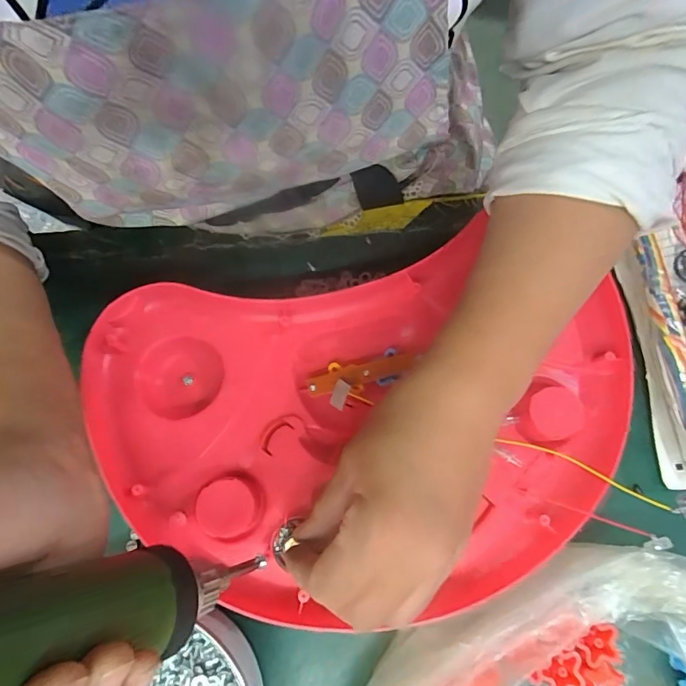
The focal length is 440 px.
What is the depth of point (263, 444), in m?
0.258
